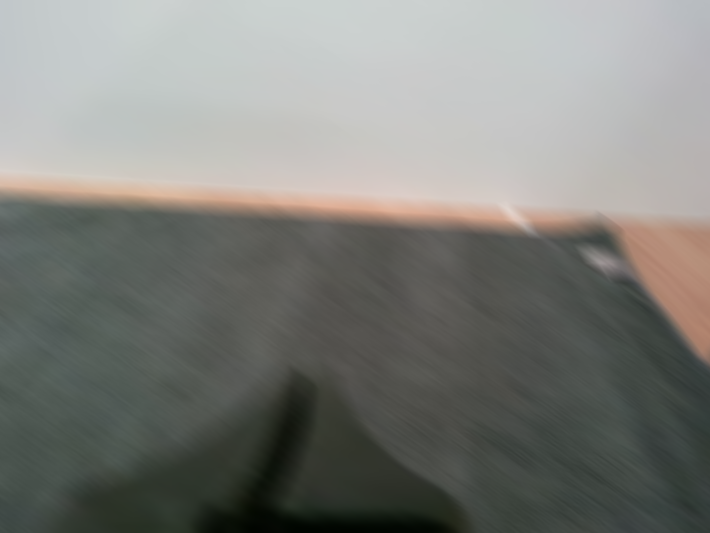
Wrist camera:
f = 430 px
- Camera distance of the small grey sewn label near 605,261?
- 399 mm
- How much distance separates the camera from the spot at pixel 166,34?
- 389 mm
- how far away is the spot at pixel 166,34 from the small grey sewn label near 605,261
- 455 mm
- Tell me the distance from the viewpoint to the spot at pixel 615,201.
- 462 mm
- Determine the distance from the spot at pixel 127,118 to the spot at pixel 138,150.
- 34 mm
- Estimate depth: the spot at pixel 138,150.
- 459 mm
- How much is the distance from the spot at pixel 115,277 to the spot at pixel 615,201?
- 495 mm
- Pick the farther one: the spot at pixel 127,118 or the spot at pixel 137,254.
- the spot at pixel 127,118
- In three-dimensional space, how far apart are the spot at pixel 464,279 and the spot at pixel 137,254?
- 285 mm
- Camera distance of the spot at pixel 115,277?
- 347 mm
